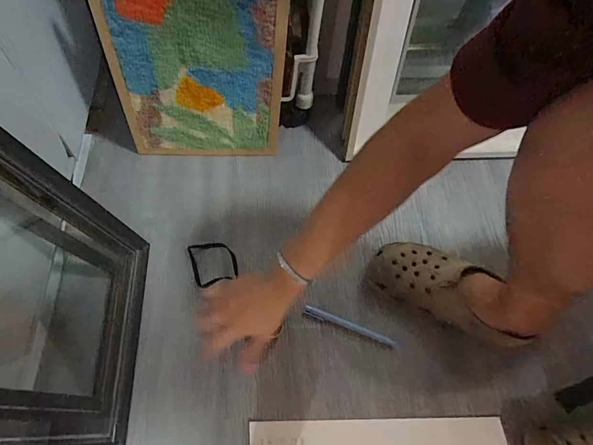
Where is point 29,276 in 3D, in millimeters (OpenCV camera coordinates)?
(-421, 86, 549)

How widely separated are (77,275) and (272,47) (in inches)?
19.11

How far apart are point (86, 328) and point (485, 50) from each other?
64.0 centimetres

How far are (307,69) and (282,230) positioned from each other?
0.974ft

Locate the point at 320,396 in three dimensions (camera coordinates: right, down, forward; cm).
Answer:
(3.2, 25.7, 58.0)

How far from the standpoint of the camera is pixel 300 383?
0.583m

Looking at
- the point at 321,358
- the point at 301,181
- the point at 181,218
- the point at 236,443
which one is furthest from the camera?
the point at 301,181

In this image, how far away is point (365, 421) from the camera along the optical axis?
0.575 metres

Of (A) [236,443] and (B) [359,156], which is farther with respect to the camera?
(A) [236,443]

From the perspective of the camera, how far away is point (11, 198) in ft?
1.358

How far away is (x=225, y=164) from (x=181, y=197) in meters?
0.116

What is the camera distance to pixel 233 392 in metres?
0.566

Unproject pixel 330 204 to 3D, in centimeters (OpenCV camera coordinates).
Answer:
(3.7, -2.2, 47.3)

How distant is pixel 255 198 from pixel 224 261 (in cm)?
13.8

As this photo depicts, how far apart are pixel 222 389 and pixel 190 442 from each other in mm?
85

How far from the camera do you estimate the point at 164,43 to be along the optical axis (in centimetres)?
55.0

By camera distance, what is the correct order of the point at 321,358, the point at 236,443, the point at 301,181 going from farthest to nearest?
1. the point at 301,181
2. the point at 321,358
3. the point at 236,443

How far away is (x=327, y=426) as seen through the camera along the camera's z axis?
564 mm

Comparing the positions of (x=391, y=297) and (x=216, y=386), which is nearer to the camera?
(x=216, y=386)

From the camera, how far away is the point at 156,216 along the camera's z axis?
665 mm

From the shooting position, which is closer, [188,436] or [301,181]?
[188,436]

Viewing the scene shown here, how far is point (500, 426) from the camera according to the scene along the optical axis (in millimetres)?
590

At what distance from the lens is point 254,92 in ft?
2.113
